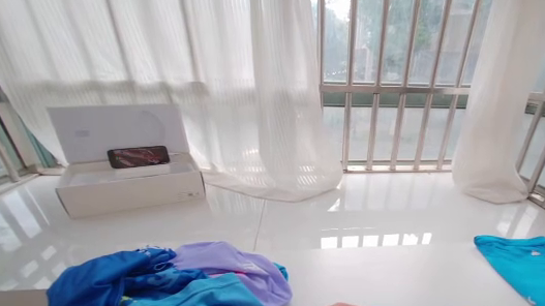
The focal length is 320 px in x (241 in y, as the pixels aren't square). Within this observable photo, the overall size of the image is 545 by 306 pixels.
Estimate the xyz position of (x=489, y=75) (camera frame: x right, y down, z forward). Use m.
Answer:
(0.696, -0.337, 0.950)

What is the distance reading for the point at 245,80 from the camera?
3.576 feet

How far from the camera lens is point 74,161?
3.856 ft

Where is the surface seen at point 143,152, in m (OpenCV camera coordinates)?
(-0.410, 0.008, 1.208)

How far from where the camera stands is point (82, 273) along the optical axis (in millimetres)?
391

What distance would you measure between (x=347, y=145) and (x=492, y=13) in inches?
27.81

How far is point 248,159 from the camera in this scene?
121.2 centimetres

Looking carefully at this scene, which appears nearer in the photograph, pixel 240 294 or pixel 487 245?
pixel 240 294

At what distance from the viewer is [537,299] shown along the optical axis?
391 millimetres

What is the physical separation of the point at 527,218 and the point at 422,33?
2.975 ft

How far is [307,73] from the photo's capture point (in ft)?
3.501

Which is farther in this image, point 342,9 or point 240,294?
point 342,9

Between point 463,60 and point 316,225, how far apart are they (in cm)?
104.4

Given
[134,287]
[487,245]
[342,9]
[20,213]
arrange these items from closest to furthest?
[134,287]
[487,245]
[342,9]
[20,213]

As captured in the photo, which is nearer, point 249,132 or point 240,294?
point 240,294

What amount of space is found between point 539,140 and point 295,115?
83.8cm

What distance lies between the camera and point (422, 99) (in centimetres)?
111.9

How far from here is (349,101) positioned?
115.3 centimetres

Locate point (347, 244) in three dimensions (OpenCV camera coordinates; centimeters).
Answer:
(36.0, 58.5, 145.6)

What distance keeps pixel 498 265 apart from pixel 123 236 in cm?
160.7

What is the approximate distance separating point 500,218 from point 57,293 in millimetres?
1351

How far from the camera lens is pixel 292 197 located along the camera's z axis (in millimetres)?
1044

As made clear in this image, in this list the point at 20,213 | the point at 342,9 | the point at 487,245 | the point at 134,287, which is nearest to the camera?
the point at 134,287
